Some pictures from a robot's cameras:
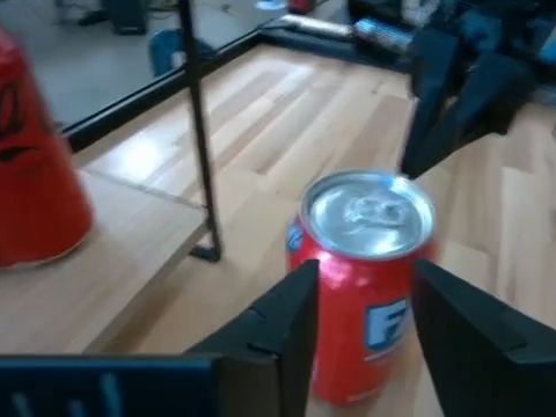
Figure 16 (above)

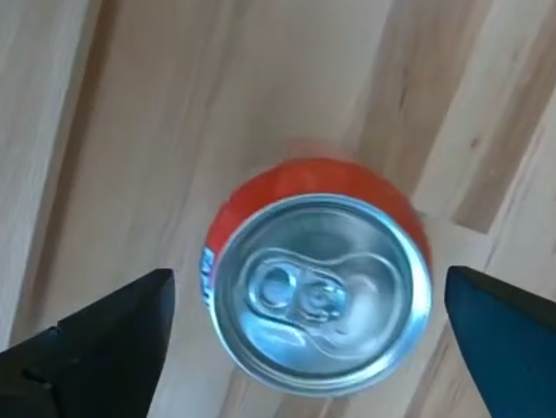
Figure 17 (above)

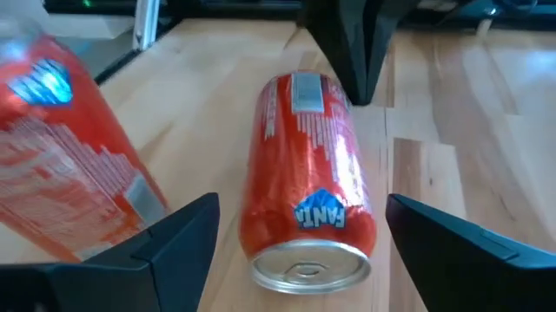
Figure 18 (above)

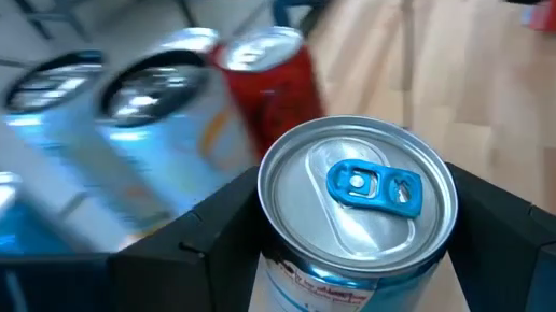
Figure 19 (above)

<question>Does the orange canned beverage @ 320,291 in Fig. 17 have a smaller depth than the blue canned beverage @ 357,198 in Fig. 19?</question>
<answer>nope</answer>
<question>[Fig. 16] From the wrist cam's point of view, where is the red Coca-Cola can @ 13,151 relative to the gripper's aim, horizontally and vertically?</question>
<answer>left: 156 mm and up: 24 mm</answer>
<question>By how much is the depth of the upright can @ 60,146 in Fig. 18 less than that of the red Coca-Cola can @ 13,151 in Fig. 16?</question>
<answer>61 mm</answer>
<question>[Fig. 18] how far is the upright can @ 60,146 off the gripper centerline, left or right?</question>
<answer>left: 96 mm</answer>
